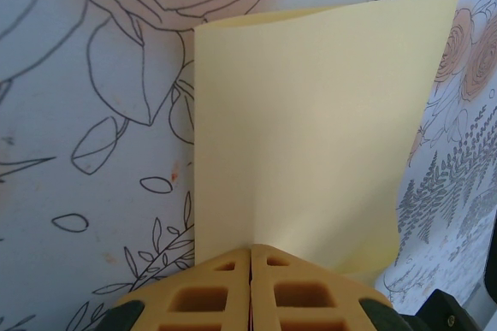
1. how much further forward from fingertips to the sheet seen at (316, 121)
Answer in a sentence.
Along the gripper's pointing direction, the sheet seen at (316, 121) lies ahead of the fingertips by 0.009 meters.
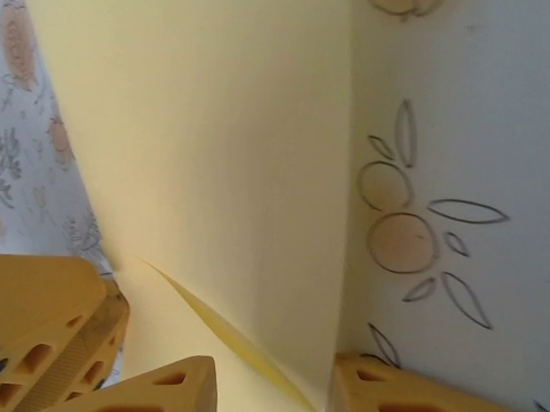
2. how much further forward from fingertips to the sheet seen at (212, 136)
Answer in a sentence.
Along the gripper's pointing direction, the sheet seen at (212, 136) lies ahead of the fingertips by 0.027 meters.
